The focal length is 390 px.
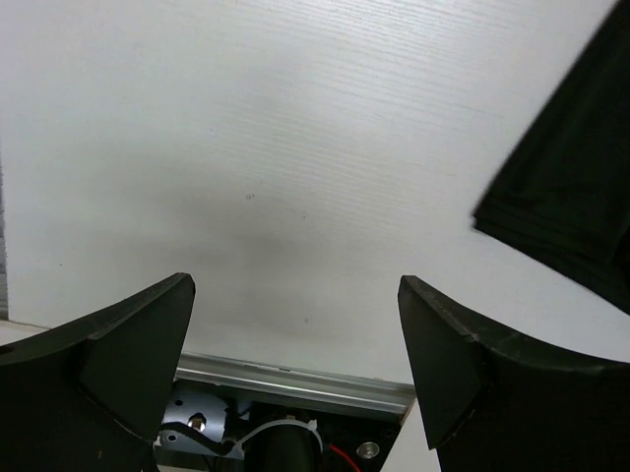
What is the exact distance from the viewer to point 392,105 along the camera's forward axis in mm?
238

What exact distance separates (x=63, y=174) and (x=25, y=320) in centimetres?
11.8

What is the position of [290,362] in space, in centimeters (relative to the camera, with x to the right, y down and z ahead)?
(-1.3, 9.8, 30.9)

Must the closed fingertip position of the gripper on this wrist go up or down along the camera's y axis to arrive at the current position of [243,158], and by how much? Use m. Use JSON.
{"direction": "up", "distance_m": 0.068}

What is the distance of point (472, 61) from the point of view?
23.0 cm

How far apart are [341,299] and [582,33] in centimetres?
22.5

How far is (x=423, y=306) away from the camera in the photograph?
4.57 inches

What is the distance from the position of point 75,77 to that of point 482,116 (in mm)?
247

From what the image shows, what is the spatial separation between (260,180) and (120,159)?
88 mm

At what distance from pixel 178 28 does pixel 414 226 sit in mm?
192

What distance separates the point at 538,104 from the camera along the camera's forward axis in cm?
24.2

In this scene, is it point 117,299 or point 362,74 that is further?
point 117,299

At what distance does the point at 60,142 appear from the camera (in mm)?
234

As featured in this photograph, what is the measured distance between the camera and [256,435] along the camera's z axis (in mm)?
302

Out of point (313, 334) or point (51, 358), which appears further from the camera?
point (313, 334)

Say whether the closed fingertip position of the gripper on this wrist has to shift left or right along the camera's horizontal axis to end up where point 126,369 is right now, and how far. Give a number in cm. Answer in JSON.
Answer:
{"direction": "left", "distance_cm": 4.1}

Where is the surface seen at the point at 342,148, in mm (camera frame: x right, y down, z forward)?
(22, -58, 246)

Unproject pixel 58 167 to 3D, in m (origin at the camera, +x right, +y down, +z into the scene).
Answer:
(-0.156, -0.045, 0.240)

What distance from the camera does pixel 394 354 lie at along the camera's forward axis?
1.022 feet

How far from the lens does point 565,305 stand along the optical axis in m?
0.303

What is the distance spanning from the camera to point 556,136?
0.247 m

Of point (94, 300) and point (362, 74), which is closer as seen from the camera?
point (362, 74)

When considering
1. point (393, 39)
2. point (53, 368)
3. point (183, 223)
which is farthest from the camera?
point (183, 223)

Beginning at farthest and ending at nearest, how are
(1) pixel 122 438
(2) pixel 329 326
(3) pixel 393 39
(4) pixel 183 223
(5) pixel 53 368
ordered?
1. (2) pixel 329 326
2. (4) pixel 183 223
3. (3) pixel 393 39
4. (1) pixel 122 438
5. (5) pixel 53 368

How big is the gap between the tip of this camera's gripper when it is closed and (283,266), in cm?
12.7

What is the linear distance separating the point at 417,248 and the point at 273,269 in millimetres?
104

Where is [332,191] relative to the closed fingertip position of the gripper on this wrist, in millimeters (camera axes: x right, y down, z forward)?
(22, -49, 107)
